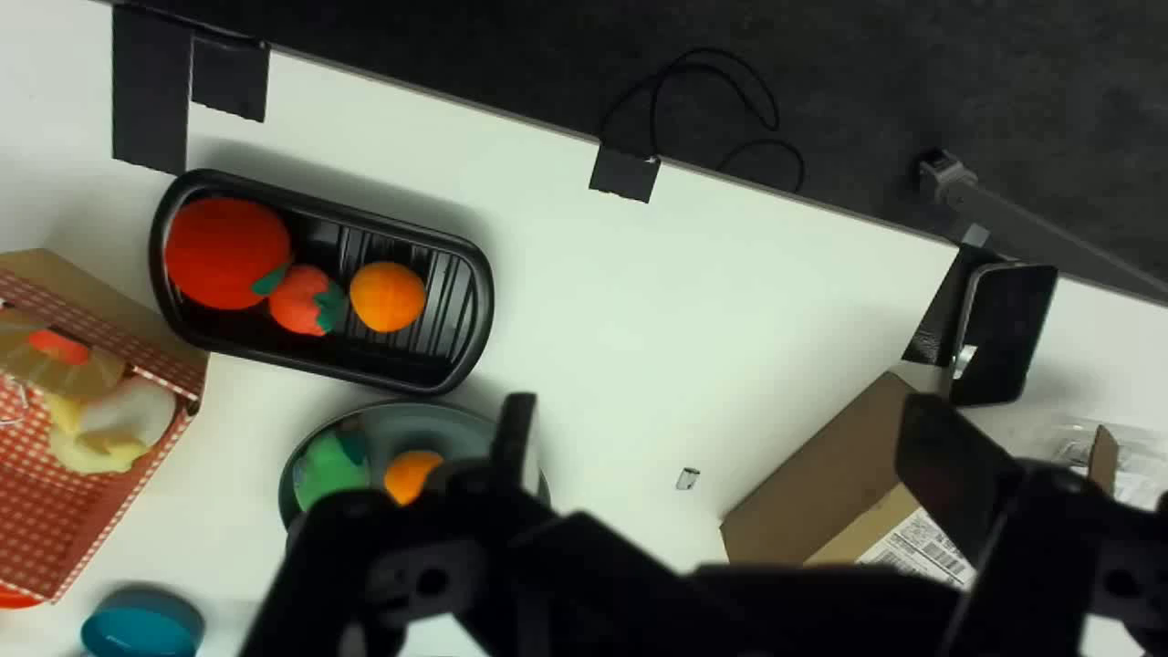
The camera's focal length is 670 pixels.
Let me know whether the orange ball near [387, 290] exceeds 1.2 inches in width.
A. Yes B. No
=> A. Yes
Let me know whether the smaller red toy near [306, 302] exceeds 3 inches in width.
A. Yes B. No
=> B. No
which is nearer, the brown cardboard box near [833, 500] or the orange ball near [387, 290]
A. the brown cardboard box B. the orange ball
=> B. the orange ball
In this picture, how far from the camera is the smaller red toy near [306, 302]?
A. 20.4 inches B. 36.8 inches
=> A. 20.4 inches
